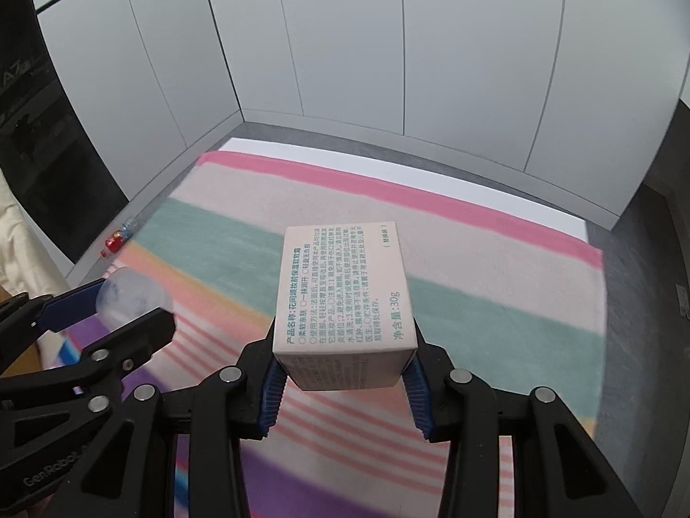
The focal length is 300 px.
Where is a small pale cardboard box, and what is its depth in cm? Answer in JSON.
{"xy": [345, 296], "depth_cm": 8.9}
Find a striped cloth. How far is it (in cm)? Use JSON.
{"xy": [483, 305], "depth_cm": 22.9}
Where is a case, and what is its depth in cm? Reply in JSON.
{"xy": [125, 298], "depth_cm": 12.8}
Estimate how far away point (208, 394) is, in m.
0.07
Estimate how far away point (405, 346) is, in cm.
8.1
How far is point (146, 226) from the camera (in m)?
0.34
